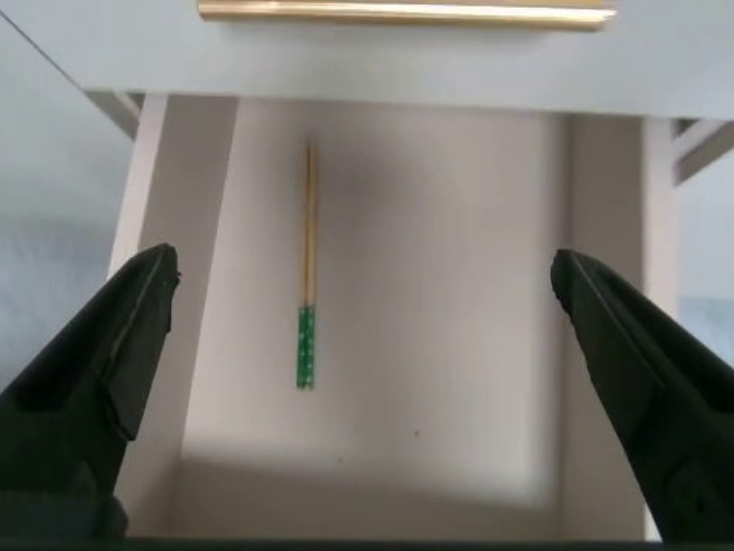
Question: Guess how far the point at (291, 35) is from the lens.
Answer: About 245 millimeters from the camera.

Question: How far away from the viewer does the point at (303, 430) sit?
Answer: It's about 429 millimeters away.

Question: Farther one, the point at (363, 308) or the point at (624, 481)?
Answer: My answer is the point at (363, 308).

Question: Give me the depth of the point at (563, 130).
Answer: About 469 millimeters from the camera.

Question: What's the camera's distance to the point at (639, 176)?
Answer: It's about 328 millimeters away.

